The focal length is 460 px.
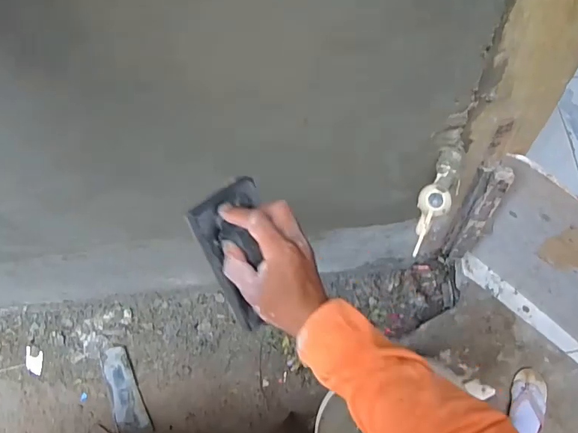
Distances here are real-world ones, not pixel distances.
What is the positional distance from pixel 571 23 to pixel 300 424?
1.165m

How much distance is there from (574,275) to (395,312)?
606 millimetres

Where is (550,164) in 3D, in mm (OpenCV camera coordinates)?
(722, -157, 1126)

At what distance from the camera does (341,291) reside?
1.342 m

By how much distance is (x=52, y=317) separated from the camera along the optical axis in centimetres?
146.2

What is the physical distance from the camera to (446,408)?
327 mm

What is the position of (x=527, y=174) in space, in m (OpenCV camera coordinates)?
(0.364, -0.070, 0.635)

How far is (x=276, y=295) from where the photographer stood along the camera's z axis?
395mm

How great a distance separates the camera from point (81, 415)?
1.354 m

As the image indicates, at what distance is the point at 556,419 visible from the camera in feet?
3.165

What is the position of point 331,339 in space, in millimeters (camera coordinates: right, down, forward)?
(36, 103, 376)

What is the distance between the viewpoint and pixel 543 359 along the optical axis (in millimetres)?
1002

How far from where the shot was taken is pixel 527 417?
3.031 ft

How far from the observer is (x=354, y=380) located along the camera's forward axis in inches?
14.18
